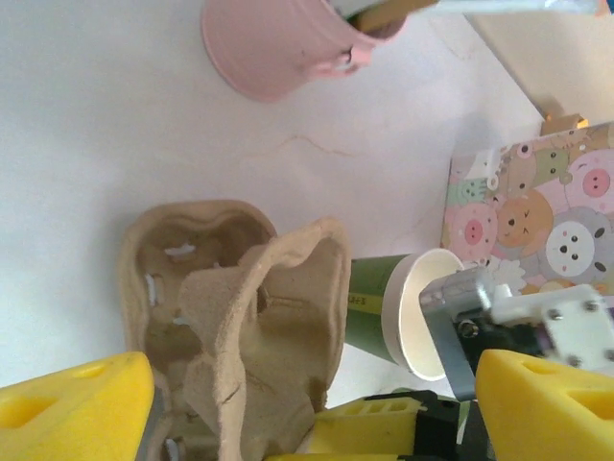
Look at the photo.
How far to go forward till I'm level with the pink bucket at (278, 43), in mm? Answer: 189 millimetres
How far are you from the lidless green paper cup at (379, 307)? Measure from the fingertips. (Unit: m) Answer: 0.156 metres
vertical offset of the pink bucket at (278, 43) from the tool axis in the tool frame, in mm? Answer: 75 millimetres up
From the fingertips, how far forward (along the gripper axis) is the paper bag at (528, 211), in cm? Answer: 28.3 centimetres
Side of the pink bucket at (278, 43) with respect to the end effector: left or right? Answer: left
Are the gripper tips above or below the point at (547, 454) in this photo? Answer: above
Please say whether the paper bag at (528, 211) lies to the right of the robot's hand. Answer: yes
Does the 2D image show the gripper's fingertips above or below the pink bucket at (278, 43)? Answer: below
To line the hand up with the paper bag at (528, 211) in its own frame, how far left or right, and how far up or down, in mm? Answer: 220 millimetres right; 76 millimetres down
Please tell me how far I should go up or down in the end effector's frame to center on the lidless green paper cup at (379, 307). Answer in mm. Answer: 78 millimetres down
